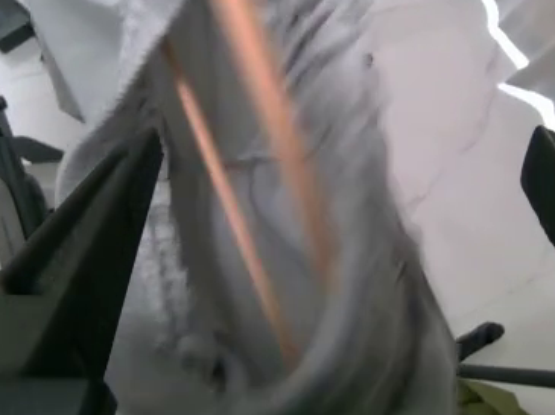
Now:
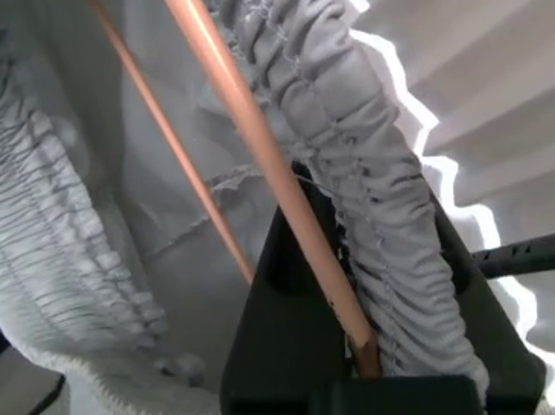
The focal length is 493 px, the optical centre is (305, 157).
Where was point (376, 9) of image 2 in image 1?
[537, 66]
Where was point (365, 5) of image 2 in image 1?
[524, 60]
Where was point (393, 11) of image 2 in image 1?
out of view
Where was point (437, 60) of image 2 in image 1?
out of view
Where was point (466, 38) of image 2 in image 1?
out of view
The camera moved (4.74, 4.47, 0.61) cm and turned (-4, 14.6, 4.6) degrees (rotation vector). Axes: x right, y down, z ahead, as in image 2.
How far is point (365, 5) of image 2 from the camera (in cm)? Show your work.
Same point in image 1: (524, 60)
Lens distortion: small
Without the rotation = (524, 60) rotated by (4, -14.6, -4.6) degrees = (380, 21)
Parallax in y = 21 − 5 = 16 px
Pixels from centre = 21 − 157 = -136 px
Depth = (focal length × move down − pixels from centre × move ahead) / parallax = (493 × 4.47 − (-136) × 0.61) / 16 = (2203.71 − (-82.96)) / 16 = 2286.67 / 16 = 142.9 cm
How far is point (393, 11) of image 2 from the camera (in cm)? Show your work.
Same point in image 1: out of view, so can't triangulate
Depth by eye ≈ 136.1 cm
